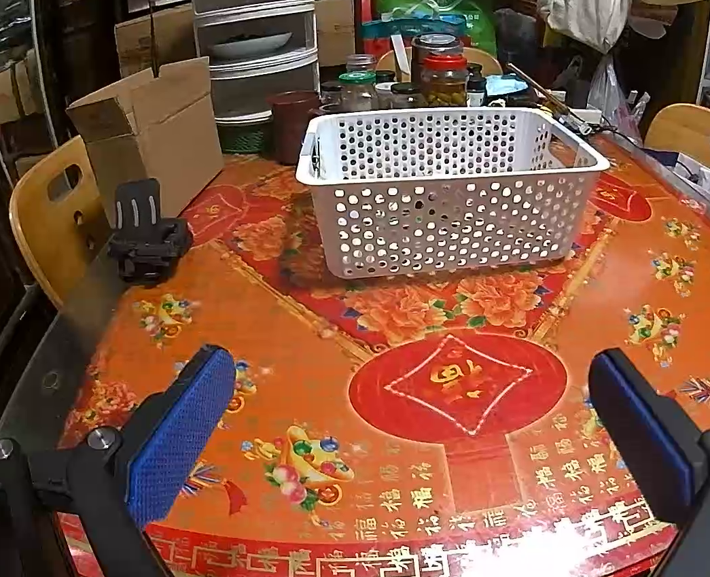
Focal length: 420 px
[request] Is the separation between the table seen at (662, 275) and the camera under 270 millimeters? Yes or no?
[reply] no
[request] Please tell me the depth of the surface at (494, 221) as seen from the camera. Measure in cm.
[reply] about 37.3 centimeters
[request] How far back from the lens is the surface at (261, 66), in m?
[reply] about 0.636 meters
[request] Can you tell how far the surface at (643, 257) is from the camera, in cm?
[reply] about 41.8 centimeters
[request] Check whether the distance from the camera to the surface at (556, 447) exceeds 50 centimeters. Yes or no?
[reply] no
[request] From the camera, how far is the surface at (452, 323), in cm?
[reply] about 38.1 centimeters
